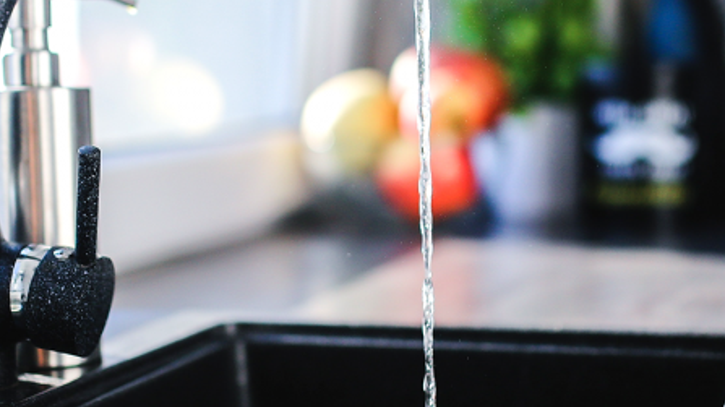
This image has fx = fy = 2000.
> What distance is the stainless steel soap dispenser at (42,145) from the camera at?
Around 95.6cm
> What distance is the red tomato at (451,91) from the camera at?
Around 156.3cm
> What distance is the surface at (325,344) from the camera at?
Around 104.7cm
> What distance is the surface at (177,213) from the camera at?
Around 141.8cm
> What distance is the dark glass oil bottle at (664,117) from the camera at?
Around 154.7cm
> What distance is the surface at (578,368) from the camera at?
Around 101.3cm
